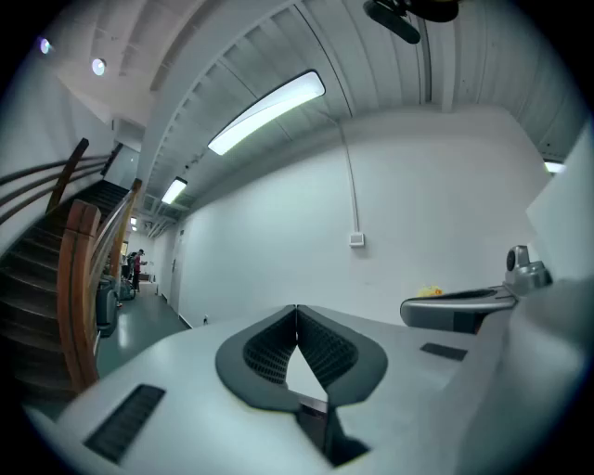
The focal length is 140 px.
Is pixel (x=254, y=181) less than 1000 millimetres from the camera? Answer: No
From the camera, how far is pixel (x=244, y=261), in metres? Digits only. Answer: 1.406
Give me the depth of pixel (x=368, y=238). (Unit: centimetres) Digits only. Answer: 85.1
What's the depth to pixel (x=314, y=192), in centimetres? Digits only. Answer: 116.6
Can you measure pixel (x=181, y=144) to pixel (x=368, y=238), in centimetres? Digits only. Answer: 256.0
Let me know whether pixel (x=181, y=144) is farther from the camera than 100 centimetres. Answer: Yes
